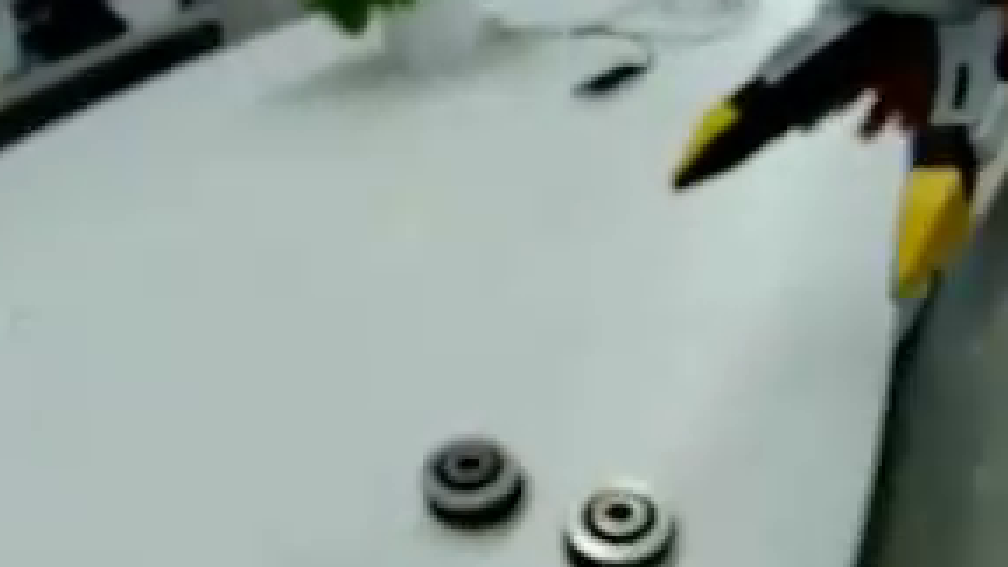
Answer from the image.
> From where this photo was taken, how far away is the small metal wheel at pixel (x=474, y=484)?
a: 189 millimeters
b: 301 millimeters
b
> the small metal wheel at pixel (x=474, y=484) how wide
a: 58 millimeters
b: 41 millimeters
b
